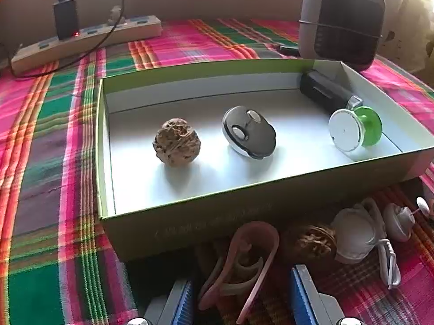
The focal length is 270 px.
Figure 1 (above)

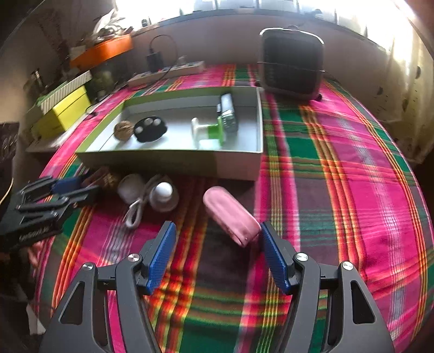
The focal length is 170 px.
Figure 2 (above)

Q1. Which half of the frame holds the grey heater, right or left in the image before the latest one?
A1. Right.

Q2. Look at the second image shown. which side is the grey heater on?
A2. Right.

